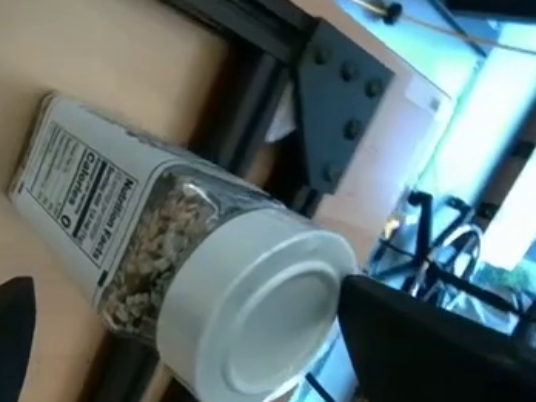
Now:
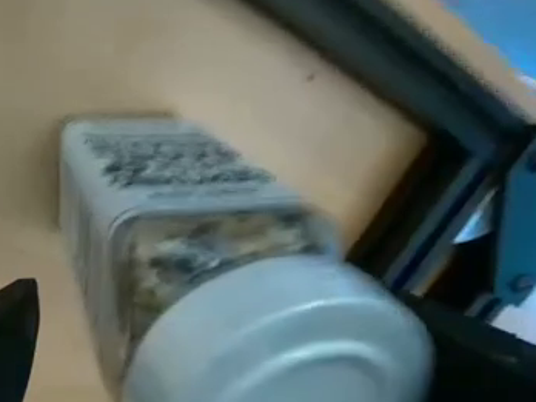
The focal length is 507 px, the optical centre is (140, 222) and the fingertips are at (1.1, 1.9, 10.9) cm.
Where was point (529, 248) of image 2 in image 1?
[331, 138]
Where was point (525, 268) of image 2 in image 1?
[331, 157]
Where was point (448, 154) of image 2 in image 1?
[244, 55]
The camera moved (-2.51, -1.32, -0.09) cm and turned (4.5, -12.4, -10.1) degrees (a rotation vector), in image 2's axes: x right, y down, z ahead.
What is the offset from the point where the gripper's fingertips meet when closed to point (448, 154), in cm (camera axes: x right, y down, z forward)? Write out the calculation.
Match in image 1: (244, 55)
Lens distortion: small
With the camera's turn undone = (244, 55) rotated by (-4.5, 12.4, 10.1) degrees = (388, 119)
Shift in x = 388 − 448 = -60 px
Pixels from centre = 388 − 140 = 248 px
Depth = (focal length × move right − pixels from centre × move ahead) ÷ shift = (507 × (-2.51) − 248 × (-0.09)) ÷ (-60) = (-1272.57 − (-22.32)) ÷ (-60) = -1250.25 ÷ (-60) = 20.8 cm
Right of the camera ≈ 12.8 cm
Down from the camera ≈ -2.8 cm
From the fingertips = (right, down, depth) − fingertips = (12.8, -2.8, 20.8) − (1.1, 1.9, 10.9) = (11.7, -4.7, 9.9) cm
If I closed now, would that point be between the fingertips? no
